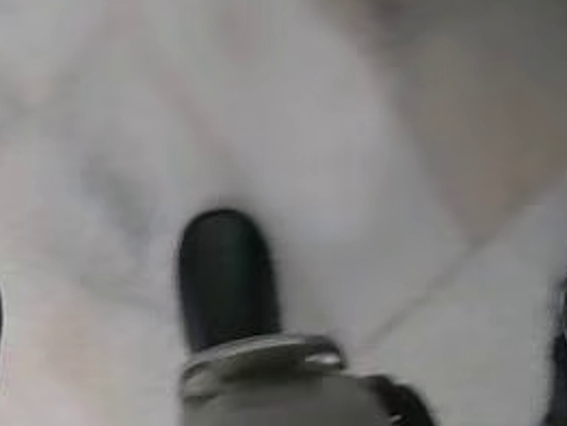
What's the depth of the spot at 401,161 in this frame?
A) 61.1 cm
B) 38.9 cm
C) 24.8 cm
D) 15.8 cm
A
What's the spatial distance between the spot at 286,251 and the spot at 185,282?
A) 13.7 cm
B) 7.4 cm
B
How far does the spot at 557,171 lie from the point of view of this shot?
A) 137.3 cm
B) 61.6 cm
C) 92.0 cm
B
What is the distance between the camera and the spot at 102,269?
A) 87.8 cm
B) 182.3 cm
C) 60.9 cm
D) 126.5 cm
C
